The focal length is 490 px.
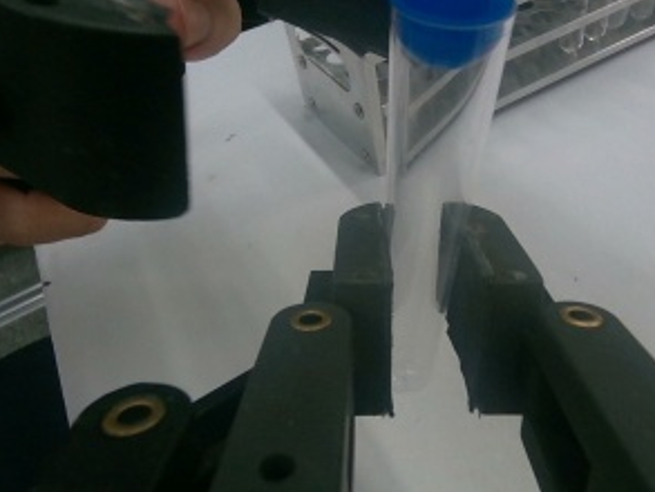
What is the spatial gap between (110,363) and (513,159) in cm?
22.7

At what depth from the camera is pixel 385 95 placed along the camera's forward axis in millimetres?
256

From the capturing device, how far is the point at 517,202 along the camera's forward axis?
0.241 metres

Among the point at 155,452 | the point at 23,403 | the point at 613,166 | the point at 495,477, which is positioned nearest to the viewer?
the point at 155,452

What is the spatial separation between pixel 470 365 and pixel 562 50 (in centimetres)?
28.3

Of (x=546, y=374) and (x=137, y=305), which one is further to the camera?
(x=137, y=305)

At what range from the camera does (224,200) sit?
0.946ft

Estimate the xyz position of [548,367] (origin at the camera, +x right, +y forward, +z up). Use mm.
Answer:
(31, 65, -17)

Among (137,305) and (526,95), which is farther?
(526,95)

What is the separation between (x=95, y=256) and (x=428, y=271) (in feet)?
0.788

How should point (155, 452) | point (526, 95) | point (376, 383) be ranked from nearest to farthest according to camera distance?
point (155, 452) < point (376, 383) < point (526, 95)

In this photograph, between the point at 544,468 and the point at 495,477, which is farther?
the point at 495,477

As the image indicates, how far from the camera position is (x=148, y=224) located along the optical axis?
286 millimetres

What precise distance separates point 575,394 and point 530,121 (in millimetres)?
263

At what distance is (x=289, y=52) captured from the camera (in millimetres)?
402

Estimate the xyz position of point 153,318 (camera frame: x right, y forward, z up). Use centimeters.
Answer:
(-8.1, 23.8, -3.4)

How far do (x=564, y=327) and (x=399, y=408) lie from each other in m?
0.127

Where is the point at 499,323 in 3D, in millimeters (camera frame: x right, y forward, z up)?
(27, 74, -12)

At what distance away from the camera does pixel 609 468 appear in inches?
1.91

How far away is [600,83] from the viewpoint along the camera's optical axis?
297mm

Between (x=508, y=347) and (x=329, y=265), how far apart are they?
0.541 ft

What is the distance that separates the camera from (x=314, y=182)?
11.16 inches

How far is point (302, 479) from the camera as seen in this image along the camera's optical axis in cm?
4.7
